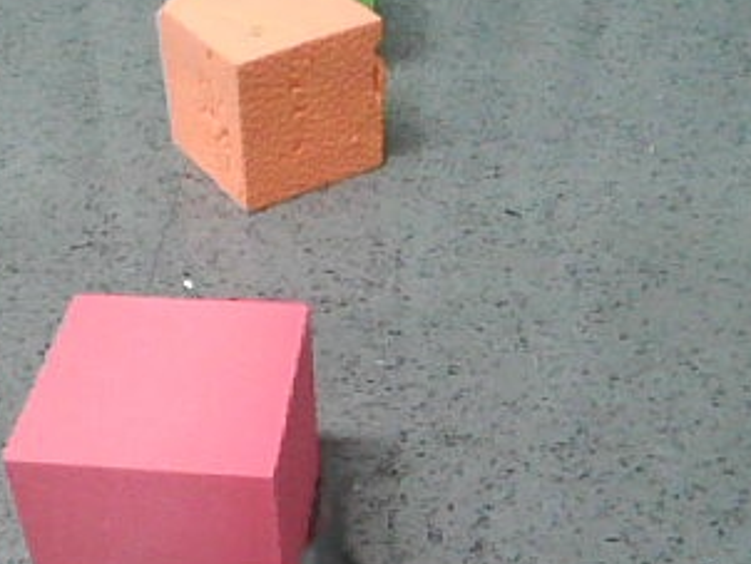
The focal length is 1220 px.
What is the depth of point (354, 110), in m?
0.444
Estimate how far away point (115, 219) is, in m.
0.449
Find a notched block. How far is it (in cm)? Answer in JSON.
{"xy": [267, 53], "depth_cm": 41.3}
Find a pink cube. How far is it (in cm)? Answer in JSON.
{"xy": [162, 455], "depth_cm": 27.0}
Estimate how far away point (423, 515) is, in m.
0.330
